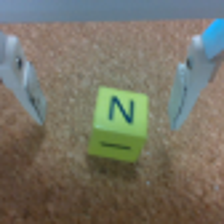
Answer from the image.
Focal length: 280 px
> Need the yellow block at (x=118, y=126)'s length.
approx. 4.7 cm
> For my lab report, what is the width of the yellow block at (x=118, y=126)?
approx. 3.0 cm
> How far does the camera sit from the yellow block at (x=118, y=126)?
approx. 16.6 cm
